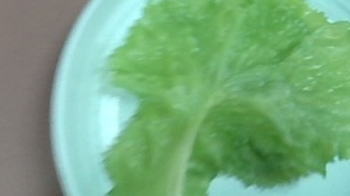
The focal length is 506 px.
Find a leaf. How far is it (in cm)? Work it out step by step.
Pixel: (237, 98)
Edge pixels: (110, 179), (340, 21)
Size in the image = √((340 − 110)² + (179 − 21)²) = 279 px
True size ≈ 14.2 cm
Distance from the camera = focal length × true size / size in the image = 506 × 14.2 / 279 = 25.8 cm
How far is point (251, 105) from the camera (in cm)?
24.5
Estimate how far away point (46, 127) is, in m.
0.259
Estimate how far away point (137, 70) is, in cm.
25.4
